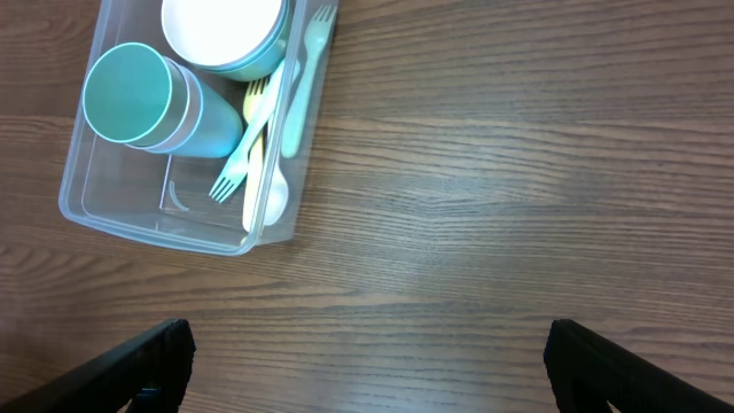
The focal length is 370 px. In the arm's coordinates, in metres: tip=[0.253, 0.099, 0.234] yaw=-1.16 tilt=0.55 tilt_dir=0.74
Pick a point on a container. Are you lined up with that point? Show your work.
Container: pixel (133, 194)
Spot straight below the gripper: (418, 268)
Gap right in the picture ≈ -0.272 m
Gap up in the picture ≈ 0.068 m
Picture right, in the arm's axes = (cos(yaw), sin(yaw)) = (cos(-1.16), sin(-1.16)) = (0.399, -0.917)
Picture up, in the arm's axes = (-sin(yaw), cos(yaw)) = (0.917, 0.399)
Move = gap right × picture right + gap up × picture up = -0.272 × (0.399, -0.917) + 0.068 × (0.917, 0.399) = (-0.046, 0.277) m
Goal = tip + move = (0.253, 0.099) + (-0.046, 0.277) = (0.207, 0.376) m
Length of the move = √((-0.046)² + 0.277²) = 0.281 m
Lined up (within 0.02 m)? 0.281 ≥ 0.02, so no
